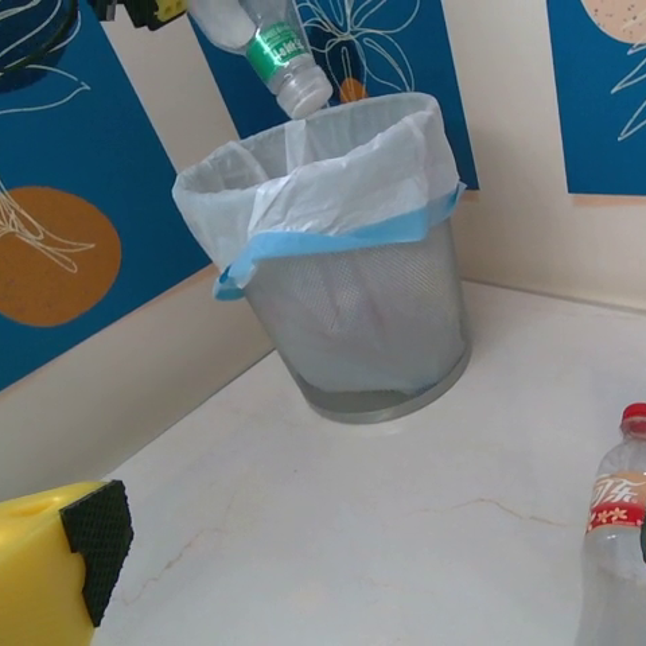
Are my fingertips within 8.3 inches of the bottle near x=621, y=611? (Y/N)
N.

